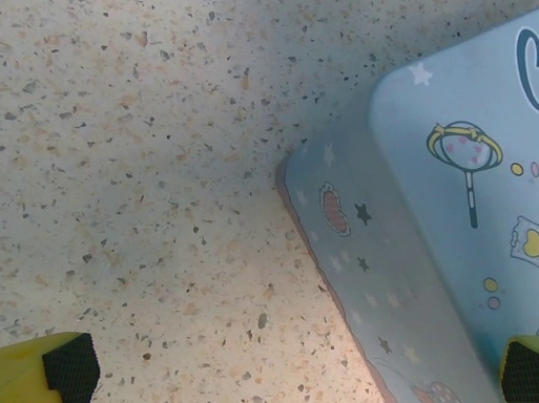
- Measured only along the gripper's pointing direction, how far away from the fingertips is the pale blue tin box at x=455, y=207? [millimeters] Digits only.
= 16
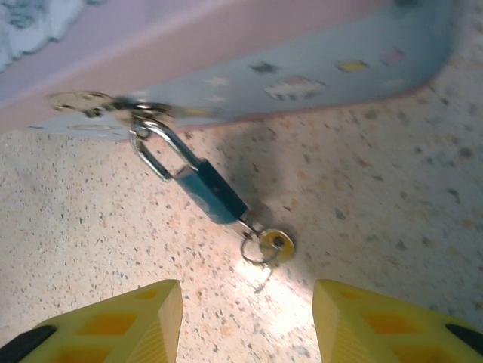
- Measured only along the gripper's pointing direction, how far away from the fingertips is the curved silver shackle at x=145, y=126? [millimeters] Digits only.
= 26
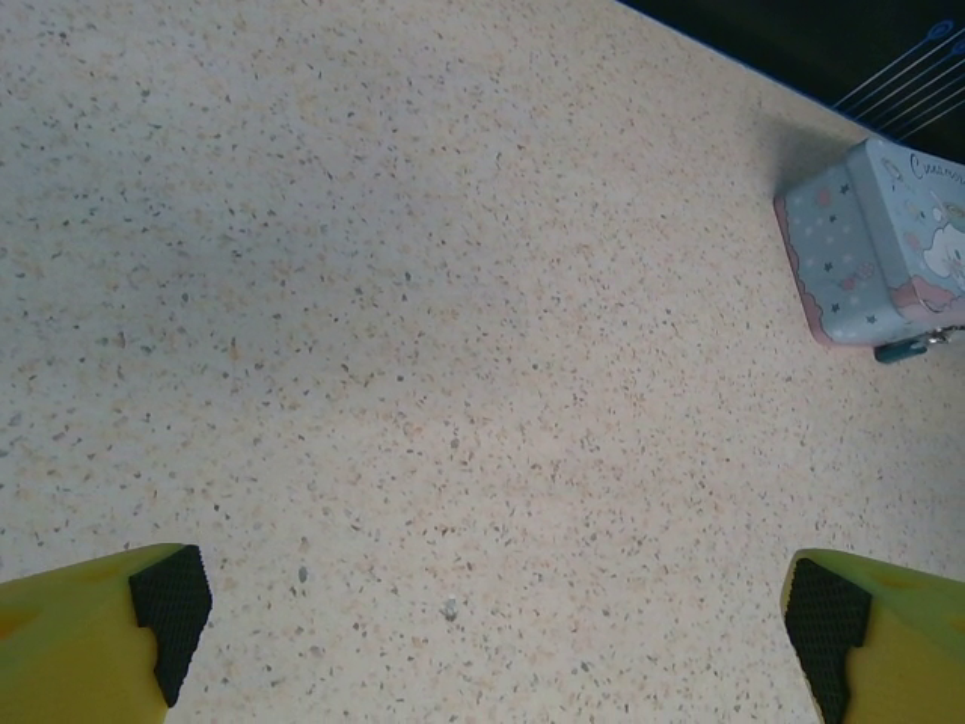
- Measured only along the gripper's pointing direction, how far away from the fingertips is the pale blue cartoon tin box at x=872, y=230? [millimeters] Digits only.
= 320
